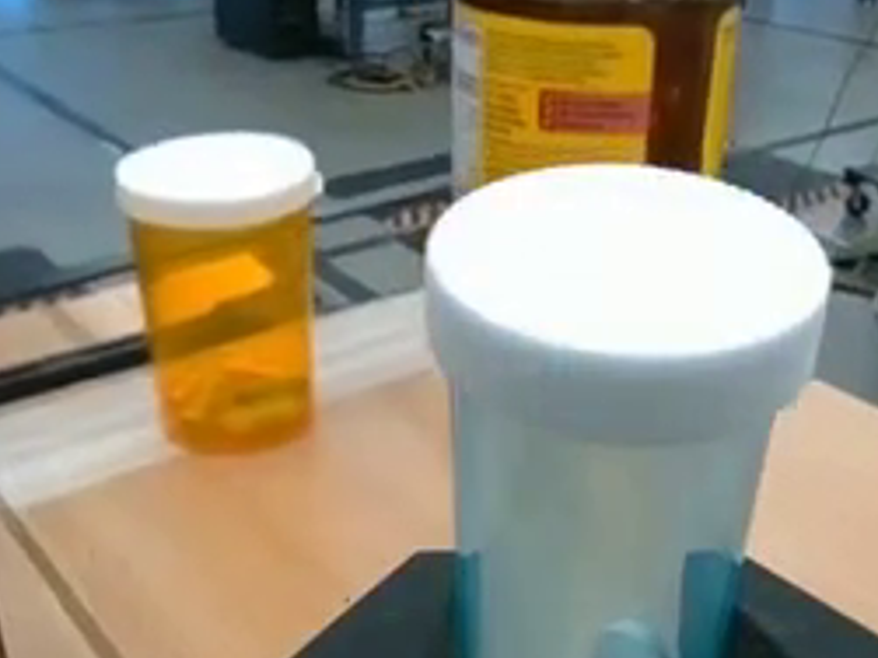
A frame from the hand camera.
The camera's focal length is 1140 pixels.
Operator: A robot must accept the correct claim about distance to the camera. Which does it accept: the yellow vial at pixel [215, 187] is nearer or the white cap at pixel [624, 281] is nearer?
1: the white cap is nearer 2: the yellow vial is nearer
Robot: 1: the white cap is nearer
Operator: Which side of the white cap at pixel [624, 281] would I tap, right or left as seen in the image, to move it farther from the yellow vial at pixel [215, 187]?
1: right 2: left
Robot: 2: left
Operator: Leave the rightmost of the two items and take the other. Which one gets taken, the white cap at pixel [624, 281] or the yellow vial at pixel [215, 187]?
1: the yellow vial 2: the white cap
Robot: 1: the yellow vial
Operator: Would the yellow vial at pixel [215, 187] need a longer hook than the white cap at pixel [624, 281] to pull it in to the camera?
1: yes 2: no
Robot: 1: yes
